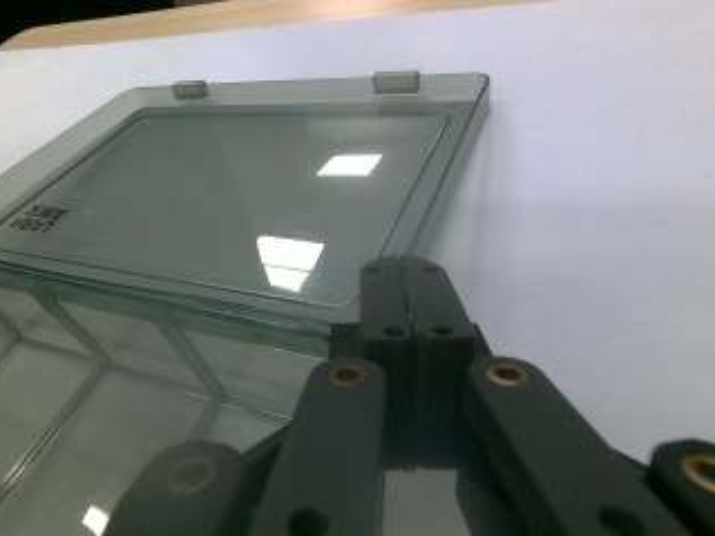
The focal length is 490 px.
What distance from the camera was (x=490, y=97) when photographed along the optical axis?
7.86 inches

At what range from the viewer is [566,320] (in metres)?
0.130

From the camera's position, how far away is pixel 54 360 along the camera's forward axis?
0.547 ft

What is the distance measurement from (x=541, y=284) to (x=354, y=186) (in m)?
0.080

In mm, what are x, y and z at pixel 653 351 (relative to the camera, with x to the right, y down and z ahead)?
(73, 21, 119)

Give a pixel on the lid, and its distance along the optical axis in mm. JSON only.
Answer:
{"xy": [251, 199], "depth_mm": 196}

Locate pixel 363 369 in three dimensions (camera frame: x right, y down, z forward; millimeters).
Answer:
(1, 15, 70)

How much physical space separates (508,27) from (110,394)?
22.8 cm

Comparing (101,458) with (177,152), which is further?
(177,152)

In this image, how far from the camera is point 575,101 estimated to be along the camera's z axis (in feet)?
0.604

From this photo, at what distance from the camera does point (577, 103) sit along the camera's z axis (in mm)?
183

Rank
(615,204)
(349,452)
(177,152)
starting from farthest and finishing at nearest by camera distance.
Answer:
(177,152) > (615,204) > (349,452)

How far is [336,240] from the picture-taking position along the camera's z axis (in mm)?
169

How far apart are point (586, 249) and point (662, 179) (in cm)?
3.6

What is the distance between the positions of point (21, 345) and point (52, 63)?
0.933ft

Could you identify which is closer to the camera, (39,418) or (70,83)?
(39,418)

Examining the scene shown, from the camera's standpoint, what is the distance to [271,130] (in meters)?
0.224

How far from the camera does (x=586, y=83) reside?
0.189 metres
